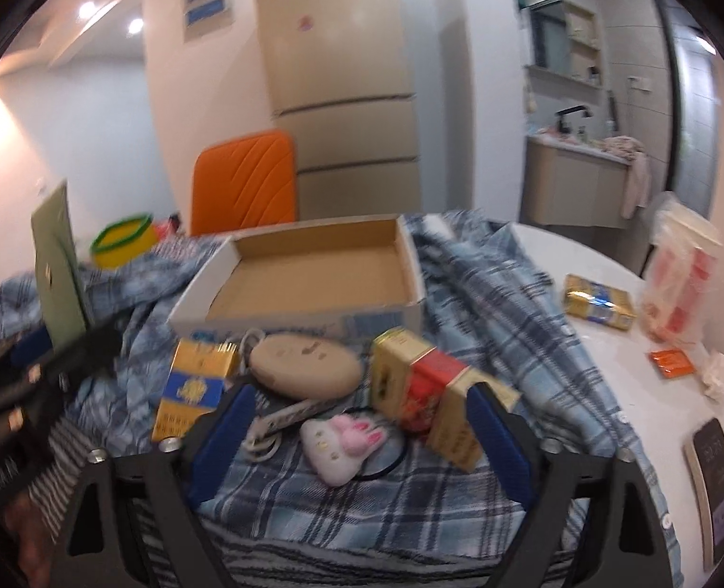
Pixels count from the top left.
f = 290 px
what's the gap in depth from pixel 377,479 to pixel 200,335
~10.0 cm
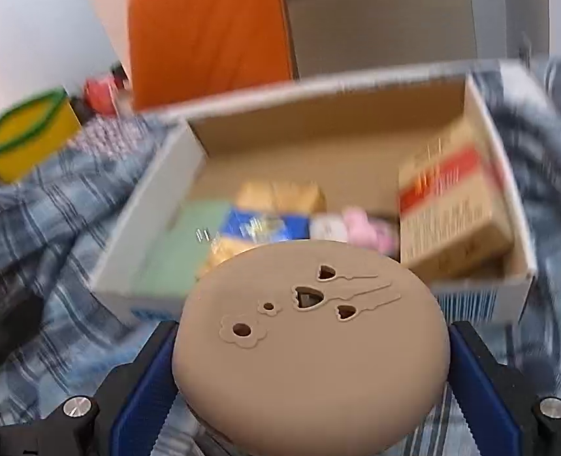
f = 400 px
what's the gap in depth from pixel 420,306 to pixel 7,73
~208.1 cm
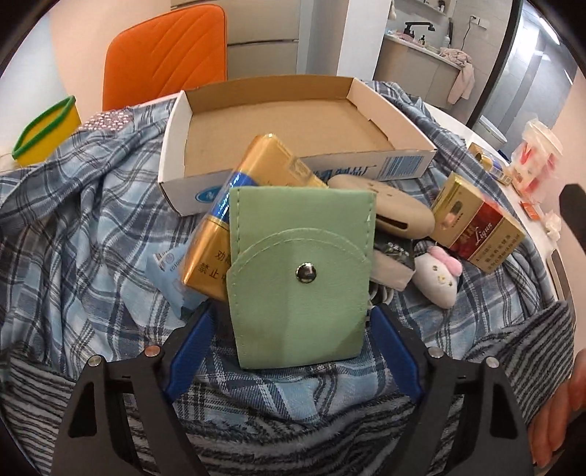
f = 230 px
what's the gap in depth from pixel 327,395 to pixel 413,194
~9.1 cm
